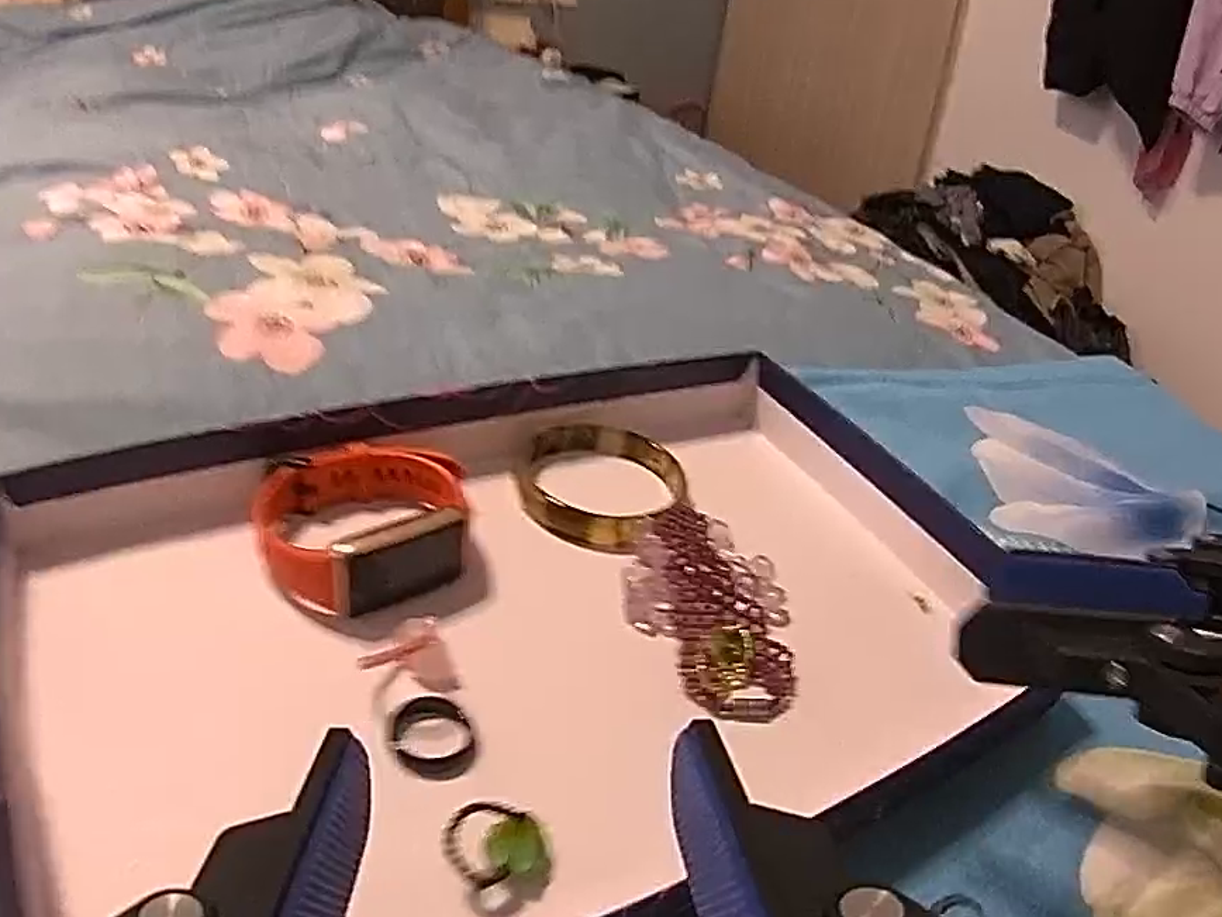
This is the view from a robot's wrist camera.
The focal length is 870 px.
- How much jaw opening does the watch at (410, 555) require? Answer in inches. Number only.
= 2.4
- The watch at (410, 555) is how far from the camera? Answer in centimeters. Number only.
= 24.3
